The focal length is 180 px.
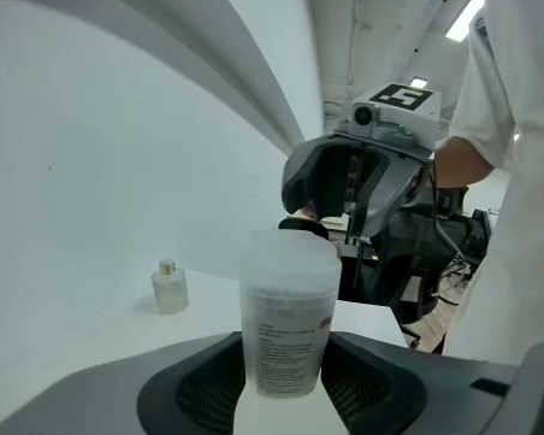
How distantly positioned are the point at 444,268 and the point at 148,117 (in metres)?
1.442

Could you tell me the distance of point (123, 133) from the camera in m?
0.320

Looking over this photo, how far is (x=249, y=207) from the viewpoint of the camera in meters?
0.998

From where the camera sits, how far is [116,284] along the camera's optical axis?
12.35 inches

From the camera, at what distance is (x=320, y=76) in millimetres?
2644

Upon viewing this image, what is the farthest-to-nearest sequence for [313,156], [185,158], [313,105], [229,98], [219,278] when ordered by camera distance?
1. [313,105]
2. [229,98]
3. [185,158]
4. [219,278]
5. [313,156]

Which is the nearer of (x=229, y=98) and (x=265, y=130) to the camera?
(x=229, y=98)

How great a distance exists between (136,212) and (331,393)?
47.5 centimetres

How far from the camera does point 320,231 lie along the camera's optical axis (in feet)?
4.643

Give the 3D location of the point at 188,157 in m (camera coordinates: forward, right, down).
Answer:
(0.527, -0.253, -0.187)

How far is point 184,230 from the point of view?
53.5cm

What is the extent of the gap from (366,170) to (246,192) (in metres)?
0.811

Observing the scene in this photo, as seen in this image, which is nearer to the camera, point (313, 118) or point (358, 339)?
point (358, 339)

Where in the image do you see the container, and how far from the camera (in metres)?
(288,317), 0.062 metres

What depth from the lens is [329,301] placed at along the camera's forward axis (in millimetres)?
66

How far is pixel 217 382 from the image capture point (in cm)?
5.6

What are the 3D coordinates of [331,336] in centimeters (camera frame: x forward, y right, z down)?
(7.5, 2.9, 5.8)

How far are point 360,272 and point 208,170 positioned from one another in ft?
3.914
